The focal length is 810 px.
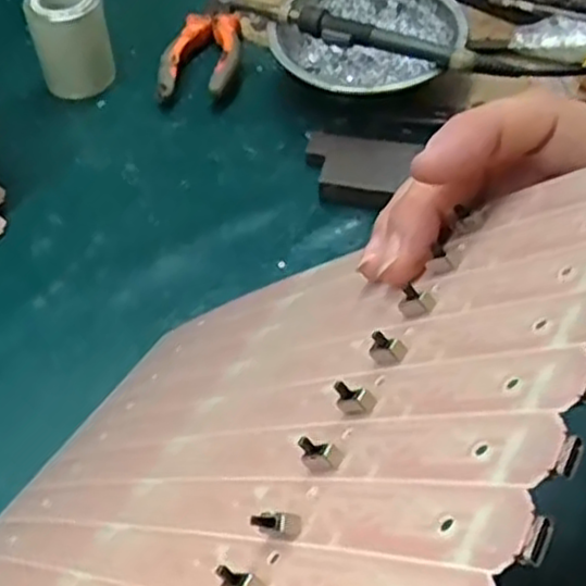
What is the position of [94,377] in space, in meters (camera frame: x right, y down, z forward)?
(-0.100, 0.043, 0.410)

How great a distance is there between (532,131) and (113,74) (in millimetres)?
406

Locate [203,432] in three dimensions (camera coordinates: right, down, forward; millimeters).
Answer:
(-28, 44, 258)

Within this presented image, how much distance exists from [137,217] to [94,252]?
3.6 cm

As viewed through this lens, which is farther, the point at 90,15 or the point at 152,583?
the point at 90,15

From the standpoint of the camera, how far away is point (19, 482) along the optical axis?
37.6cm

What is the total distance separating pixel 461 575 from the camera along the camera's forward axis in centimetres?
13.9

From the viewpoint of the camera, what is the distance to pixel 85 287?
44.7 centimetres

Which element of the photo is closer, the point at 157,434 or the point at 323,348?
the point at 323,348

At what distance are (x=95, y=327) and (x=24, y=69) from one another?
0.799ft

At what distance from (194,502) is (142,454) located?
0.205 feet

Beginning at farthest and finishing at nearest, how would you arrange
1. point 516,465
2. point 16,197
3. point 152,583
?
point 16,197, point 152,583, point 516,465

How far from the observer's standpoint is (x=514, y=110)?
220 millimetres

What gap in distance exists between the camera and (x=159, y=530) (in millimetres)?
226

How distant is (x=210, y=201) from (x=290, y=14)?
141mm

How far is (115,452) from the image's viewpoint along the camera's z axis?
306mm

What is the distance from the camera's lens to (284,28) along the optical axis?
21.10 inches

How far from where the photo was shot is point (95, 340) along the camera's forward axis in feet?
1.392

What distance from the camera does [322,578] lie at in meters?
0.161

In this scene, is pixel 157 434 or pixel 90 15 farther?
pixel 90 15

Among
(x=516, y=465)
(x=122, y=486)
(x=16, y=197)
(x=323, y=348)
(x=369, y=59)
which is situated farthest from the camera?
(x=369, y=59)

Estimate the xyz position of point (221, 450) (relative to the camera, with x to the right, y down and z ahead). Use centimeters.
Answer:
(-2.1, 4.6, 23.8)

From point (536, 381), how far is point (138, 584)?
0.375 ft
